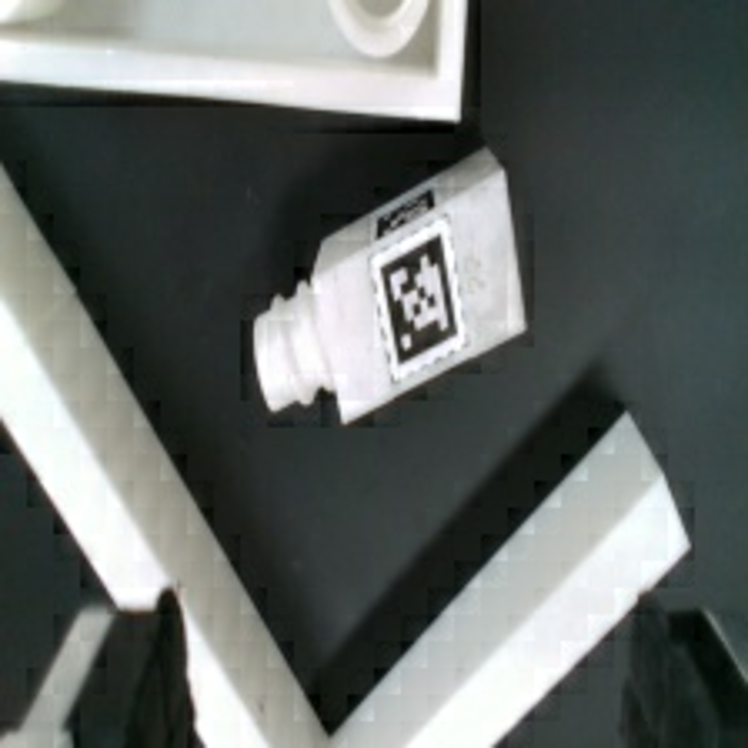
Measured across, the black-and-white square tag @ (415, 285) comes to 2.6 centimeters.
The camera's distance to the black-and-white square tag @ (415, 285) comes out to 16.6 centimeters.
